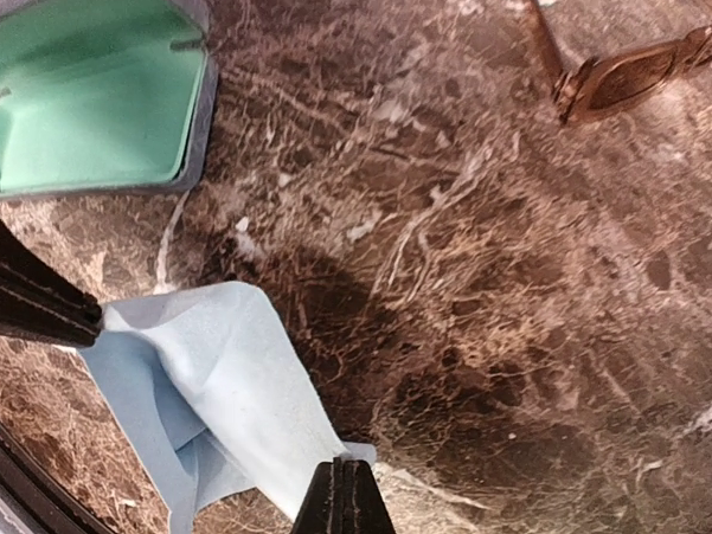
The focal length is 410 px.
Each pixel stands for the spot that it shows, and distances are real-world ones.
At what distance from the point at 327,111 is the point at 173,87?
0.074 metres

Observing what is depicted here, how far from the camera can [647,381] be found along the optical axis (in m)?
0.139

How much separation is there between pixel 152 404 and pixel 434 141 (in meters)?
0.140

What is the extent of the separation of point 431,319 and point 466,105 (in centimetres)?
8.8

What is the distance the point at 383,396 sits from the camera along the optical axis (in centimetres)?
14.9

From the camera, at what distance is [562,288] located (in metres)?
0.146

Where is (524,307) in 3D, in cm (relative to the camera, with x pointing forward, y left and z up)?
(14.7, -6.5, -1.5)

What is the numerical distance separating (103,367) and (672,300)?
0.706 feet

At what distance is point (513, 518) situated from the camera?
140mm

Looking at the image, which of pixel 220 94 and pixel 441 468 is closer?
pixel 441 468

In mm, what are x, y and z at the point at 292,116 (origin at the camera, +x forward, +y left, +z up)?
(161, 26, 63)

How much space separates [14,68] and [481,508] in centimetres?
30.0

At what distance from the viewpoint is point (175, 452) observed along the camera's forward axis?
0.405ft

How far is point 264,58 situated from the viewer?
16.5cm

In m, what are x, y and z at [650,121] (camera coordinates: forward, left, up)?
(0.147, -0.138, 0.068)

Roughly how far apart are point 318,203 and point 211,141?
5.7cm

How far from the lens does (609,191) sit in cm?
14.7

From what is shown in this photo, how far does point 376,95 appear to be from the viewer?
15.9cm

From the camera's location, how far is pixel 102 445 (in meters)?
0.159
